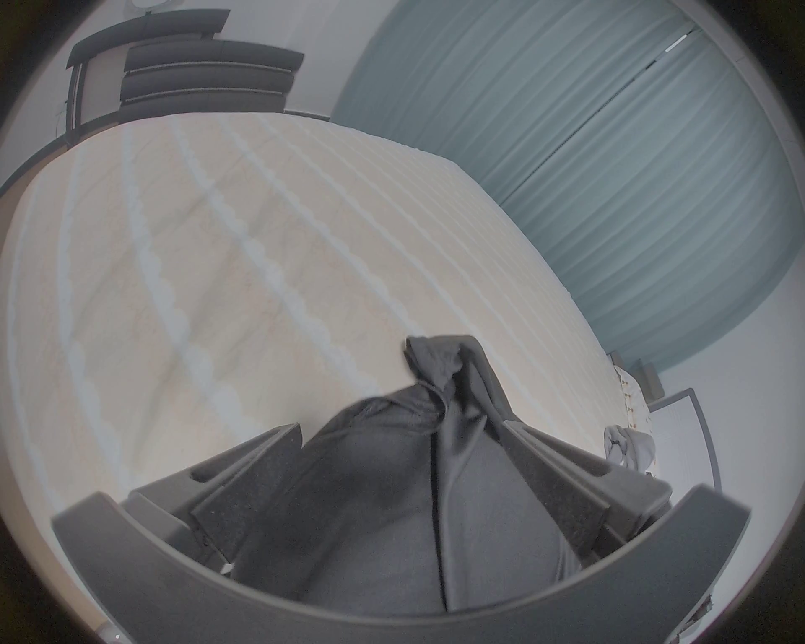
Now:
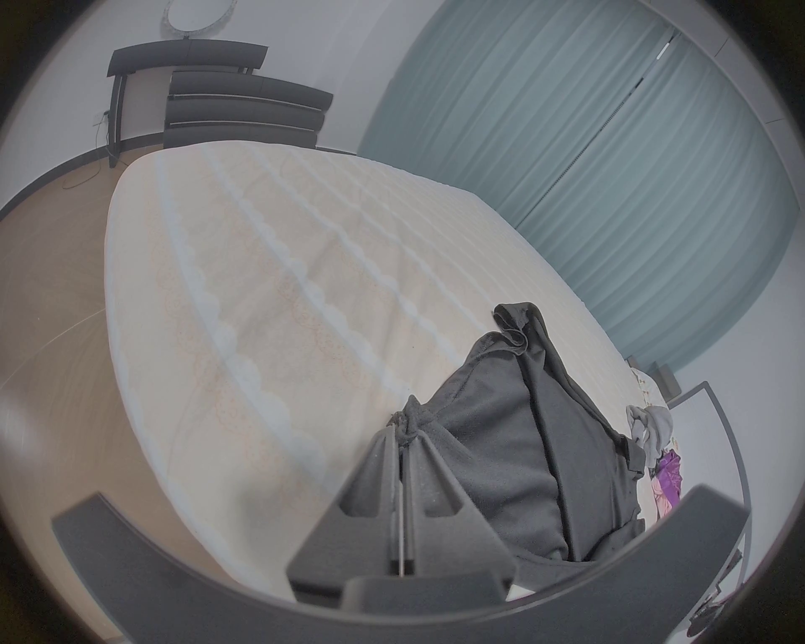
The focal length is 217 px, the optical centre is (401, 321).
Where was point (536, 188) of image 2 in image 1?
[526, 161]
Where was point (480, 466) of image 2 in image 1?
out of view
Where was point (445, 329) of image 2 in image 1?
[258, 409]
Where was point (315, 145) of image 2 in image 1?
[282, 108]
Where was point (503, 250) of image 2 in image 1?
[470, 230]
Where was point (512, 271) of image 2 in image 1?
[474, 259]
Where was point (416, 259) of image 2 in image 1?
[262, 262]
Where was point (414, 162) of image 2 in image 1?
[391, 126]
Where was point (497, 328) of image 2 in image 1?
[397, 381]
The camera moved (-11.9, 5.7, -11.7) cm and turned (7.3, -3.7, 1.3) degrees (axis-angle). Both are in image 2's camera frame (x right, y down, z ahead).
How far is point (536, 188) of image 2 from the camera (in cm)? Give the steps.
Match in image 1: (526, 161)
Lens distortion: too large to triangulate
Estimated depth: about 115.3 cm
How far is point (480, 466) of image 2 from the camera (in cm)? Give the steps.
Match in image 1: out of view, so can't triangulate
Estimated depth: about 12.6 cm
